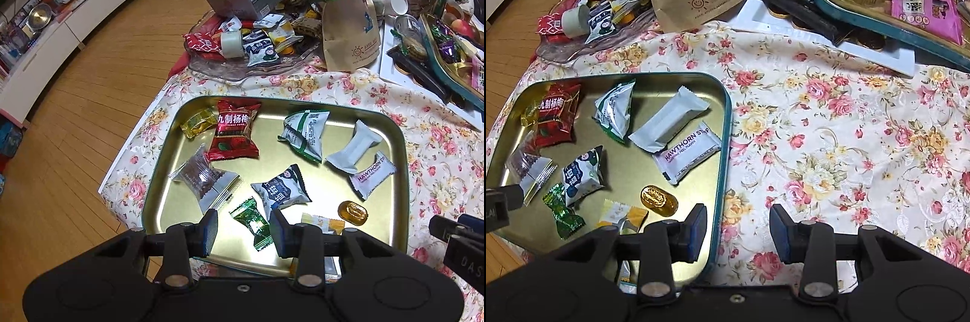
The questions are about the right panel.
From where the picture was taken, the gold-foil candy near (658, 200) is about 25 cm away.
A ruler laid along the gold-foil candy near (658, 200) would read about 4 cm.
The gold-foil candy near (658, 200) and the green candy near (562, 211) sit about 12 cm from each other.
